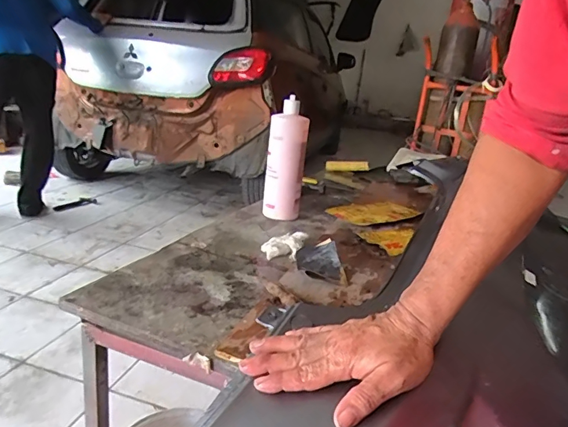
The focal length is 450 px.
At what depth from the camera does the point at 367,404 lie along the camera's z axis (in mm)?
378

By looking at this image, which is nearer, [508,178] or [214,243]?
[508,178]

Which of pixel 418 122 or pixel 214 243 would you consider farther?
pixel 418 122

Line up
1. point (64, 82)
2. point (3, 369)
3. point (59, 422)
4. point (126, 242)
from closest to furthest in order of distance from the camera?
point (59, 422)
point (3, 369)
point (126, 242)
point (64, 82)

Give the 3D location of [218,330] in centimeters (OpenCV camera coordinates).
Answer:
(-8.1, 14.4, 55.0)

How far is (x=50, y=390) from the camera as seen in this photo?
1.240 meters

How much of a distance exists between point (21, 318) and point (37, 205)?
123.3 centimetres

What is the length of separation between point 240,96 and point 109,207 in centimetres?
101.2

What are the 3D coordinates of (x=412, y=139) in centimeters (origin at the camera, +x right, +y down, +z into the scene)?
(80.6, -46.2, 278.2)

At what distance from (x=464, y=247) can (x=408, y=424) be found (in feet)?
0.546

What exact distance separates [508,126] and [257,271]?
43.0cm

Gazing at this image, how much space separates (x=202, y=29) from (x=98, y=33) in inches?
22.94

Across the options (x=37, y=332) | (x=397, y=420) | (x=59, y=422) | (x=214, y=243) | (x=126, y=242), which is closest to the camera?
(x=397, y=420)

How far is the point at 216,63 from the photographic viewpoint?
7.749 ft

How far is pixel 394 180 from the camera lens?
1.359 metres

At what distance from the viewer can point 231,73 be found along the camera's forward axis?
2.371 meters

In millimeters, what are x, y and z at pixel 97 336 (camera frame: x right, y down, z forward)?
(-247, 163, 588)

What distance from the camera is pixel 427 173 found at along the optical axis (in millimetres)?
1213

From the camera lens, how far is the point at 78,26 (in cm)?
236.7

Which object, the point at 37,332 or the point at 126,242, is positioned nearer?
the point at 37,332

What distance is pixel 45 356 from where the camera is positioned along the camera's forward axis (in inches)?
52.87

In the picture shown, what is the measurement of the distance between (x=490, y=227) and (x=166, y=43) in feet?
7.457

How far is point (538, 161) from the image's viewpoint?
1.335 feet
